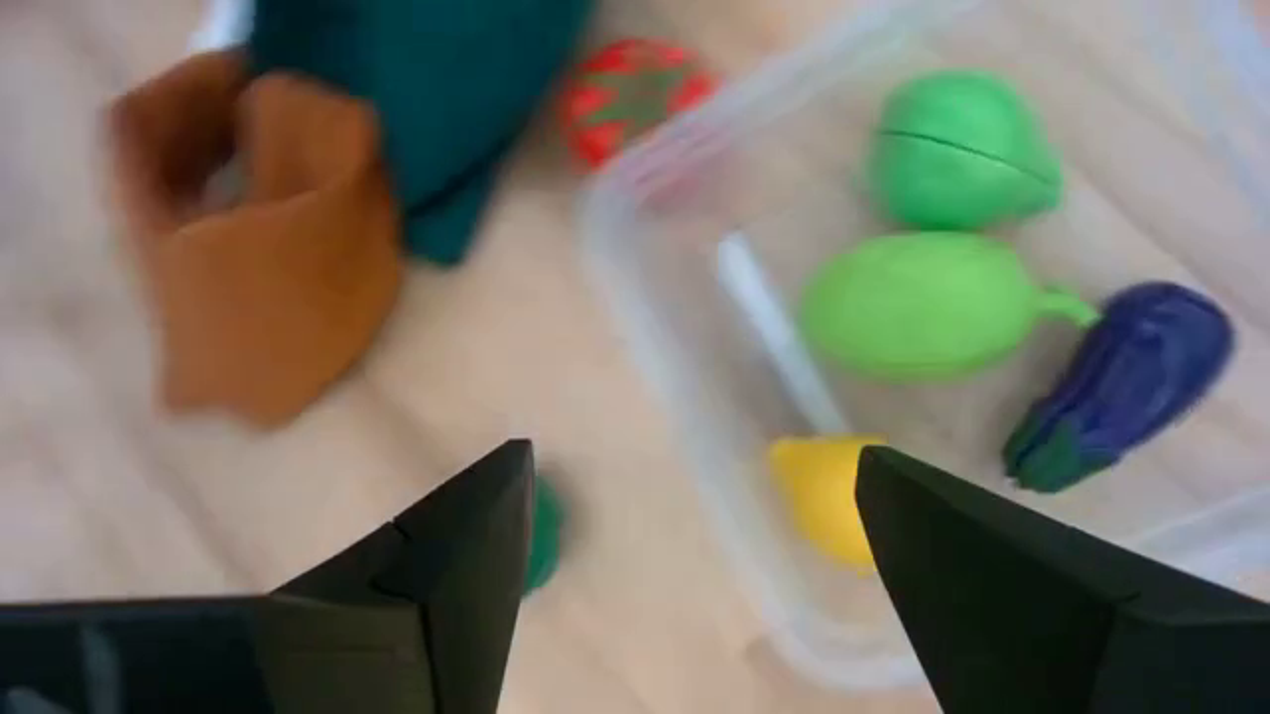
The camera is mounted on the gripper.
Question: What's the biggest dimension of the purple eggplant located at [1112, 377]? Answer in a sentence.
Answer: I make the purple eggplant located at [1112, 377] about 70 millimetres.

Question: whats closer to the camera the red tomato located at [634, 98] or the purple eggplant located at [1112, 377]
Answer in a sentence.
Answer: The purple eggplant is the nearer one.

